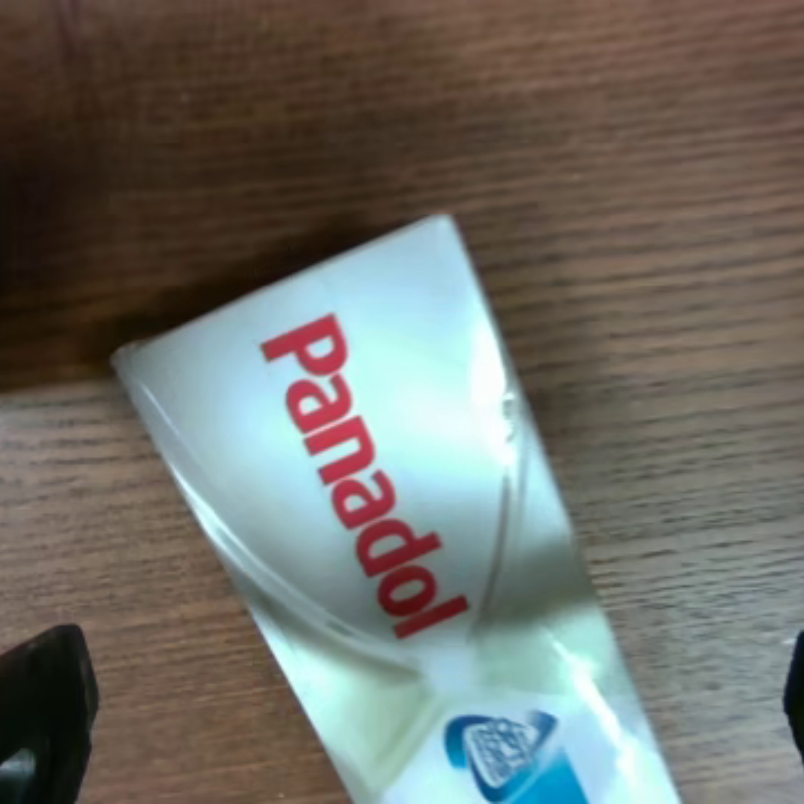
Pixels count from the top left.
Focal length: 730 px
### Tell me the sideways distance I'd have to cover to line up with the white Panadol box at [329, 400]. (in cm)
1.8 centimeters left, approximately.

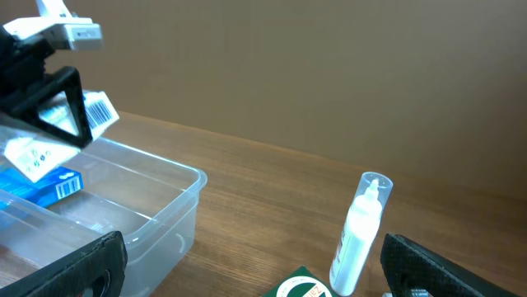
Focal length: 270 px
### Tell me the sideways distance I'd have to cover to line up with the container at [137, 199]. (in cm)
17.4 centimeters left, approximately.

